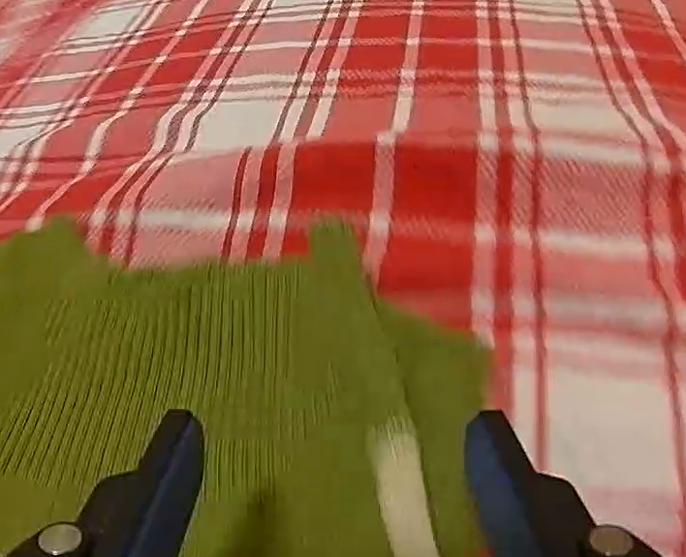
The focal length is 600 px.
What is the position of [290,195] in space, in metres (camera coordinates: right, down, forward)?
(-0.018, -0.029, 0.205)

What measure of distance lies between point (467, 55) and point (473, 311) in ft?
0.452

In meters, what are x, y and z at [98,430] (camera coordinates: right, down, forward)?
(-0.068, 0.042, 0.152)

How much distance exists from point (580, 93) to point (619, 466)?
0.151 meters

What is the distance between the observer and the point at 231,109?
0.250m

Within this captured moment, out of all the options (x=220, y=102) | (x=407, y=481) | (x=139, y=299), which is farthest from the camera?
(x=220, y=102)

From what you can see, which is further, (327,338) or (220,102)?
(220,102)

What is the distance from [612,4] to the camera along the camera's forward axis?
0.863ft

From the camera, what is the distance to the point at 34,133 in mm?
278

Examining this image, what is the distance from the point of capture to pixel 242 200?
0.685 feet

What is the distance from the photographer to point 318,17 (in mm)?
293

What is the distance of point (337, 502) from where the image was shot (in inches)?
5.19

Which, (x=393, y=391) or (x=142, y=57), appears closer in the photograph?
(x=393, y=391)

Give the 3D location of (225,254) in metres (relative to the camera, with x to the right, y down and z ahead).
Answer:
(-0.038, -0.008, 0.192)

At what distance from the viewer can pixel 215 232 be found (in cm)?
20.1

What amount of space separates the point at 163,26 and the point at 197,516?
0.976 feet

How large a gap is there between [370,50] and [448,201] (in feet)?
0.358

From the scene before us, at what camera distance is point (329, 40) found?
0.275 meters

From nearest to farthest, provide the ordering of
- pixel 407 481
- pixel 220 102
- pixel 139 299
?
pixel 407 481, pixel 139 299, pixel 220 102

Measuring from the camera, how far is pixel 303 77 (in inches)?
10.09

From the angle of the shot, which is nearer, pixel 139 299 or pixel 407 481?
pixel 407 481

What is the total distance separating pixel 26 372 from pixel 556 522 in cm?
15.9

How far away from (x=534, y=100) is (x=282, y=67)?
118mm
